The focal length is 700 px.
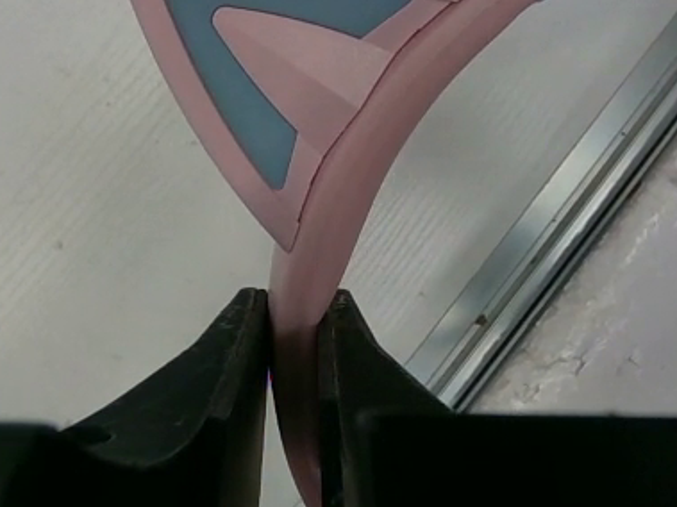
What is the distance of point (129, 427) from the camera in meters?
0.08

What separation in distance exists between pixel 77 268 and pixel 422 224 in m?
0.16

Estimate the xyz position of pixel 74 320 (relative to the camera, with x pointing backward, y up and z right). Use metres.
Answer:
(-0.315, -0.030, -0.120)

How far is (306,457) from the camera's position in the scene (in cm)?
13.2

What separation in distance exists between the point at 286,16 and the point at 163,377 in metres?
0.06

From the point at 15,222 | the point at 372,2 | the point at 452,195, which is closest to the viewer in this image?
the point at 372,2

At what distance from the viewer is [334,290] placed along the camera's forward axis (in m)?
0.13

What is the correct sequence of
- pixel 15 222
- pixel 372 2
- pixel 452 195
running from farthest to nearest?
pixel 452 195, pixel 15 222, pixel 372 2

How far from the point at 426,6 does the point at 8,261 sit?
0.26 m

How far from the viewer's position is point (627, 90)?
1.123 ft

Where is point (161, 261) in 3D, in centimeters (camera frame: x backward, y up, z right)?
(-31.8, -0.4, -8.1)

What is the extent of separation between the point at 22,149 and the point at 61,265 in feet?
0.18

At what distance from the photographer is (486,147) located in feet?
1.10

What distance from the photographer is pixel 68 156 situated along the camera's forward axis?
1.009 feet

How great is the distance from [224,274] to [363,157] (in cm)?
21.6

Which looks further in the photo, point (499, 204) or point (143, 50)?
point (499, 204)

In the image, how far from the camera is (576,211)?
34.4 centimetres

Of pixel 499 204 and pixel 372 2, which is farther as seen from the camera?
pixel 499 204

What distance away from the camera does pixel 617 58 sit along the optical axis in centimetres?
34.1

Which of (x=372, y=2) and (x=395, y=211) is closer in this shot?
(x=372, y=2)

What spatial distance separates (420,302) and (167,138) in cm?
14.2

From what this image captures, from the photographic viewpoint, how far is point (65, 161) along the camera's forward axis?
308 millimetres

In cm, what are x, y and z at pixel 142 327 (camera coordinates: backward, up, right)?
(-32.0, -3.4, -9.0)
